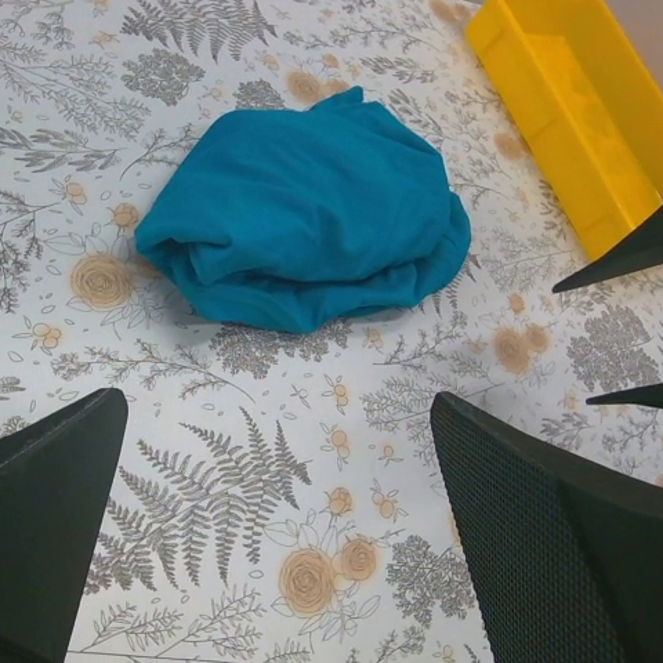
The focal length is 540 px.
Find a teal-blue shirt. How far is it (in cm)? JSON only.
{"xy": [297, 220], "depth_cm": 36.5}
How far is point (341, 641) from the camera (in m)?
0.341
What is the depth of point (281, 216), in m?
0.360
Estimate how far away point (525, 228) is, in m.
0.579
